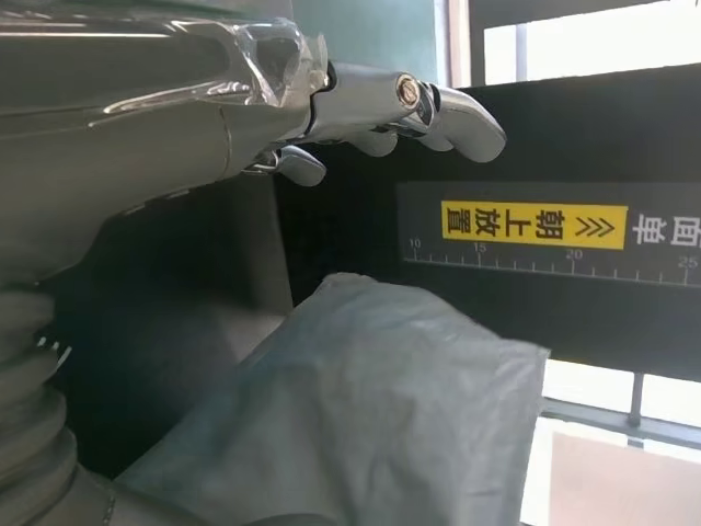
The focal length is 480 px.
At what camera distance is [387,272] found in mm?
323

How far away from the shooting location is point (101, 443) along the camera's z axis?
0.257 meters

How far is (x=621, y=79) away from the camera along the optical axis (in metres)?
0.218

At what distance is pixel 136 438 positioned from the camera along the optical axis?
27.5 centimetres

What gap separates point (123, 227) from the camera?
0.835 feet
